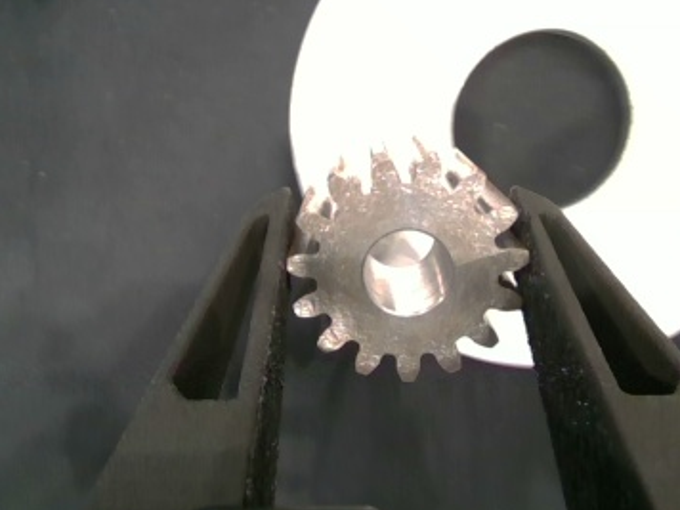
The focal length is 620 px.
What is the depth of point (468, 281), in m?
0.10
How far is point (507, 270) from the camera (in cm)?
10.4
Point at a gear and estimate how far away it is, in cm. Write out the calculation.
Pixel: (394, 281)
Edges: (319, 337), (491, 186)
Size in pixels = √((491 − 319)² + (337 − 186)²) = 229 px
Physical size ≈ 4.0 cm
Depth = focal length × physical size / size in pixels = 620 × 4.0 / 229 = 10.8 cm
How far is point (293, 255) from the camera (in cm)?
10.8
